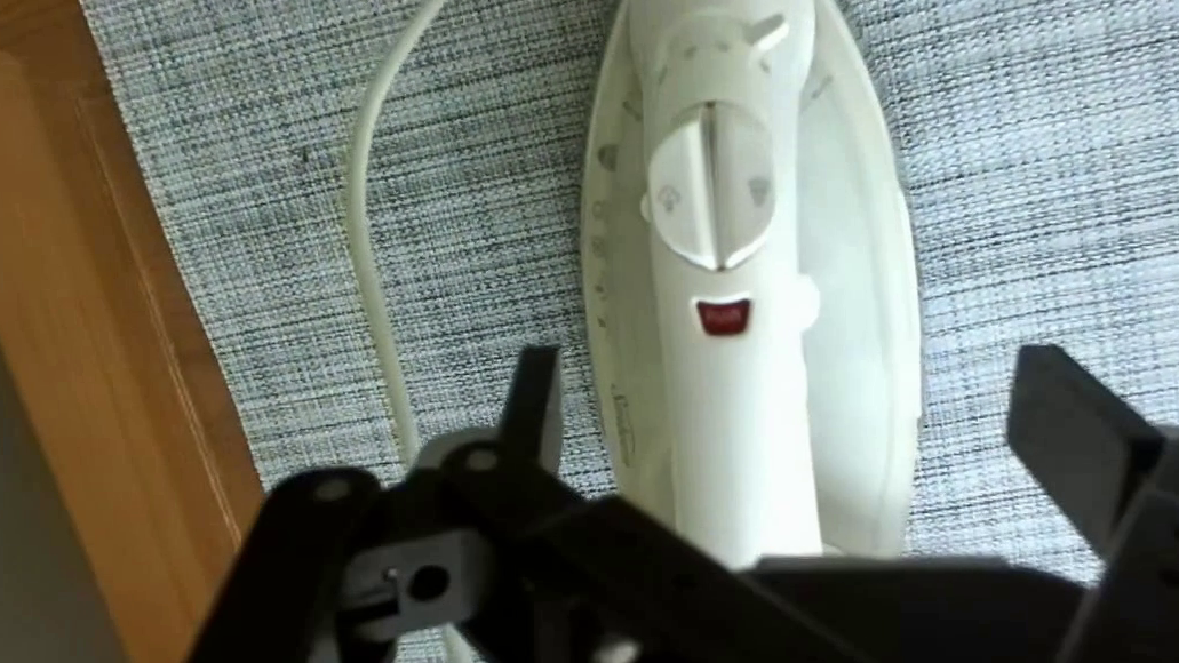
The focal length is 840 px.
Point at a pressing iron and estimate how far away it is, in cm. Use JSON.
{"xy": [745, 221], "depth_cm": 19.0}
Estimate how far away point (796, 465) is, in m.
0.205
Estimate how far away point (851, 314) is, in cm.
26.2
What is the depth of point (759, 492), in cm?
20.1
